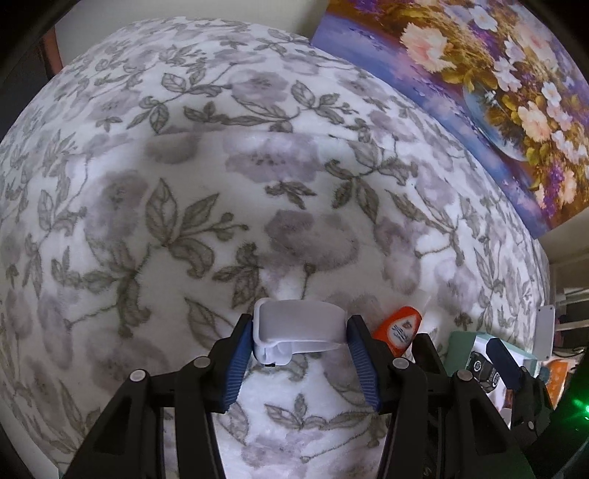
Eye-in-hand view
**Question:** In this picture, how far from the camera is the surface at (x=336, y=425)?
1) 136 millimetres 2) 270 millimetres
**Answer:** 1

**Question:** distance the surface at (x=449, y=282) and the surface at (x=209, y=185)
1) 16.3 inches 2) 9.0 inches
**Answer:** 2

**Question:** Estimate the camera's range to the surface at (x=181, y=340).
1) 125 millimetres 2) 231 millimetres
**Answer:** 1

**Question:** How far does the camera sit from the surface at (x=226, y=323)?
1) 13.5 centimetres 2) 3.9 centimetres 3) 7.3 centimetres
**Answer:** 1

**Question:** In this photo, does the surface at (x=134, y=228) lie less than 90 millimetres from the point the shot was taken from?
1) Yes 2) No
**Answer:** 2

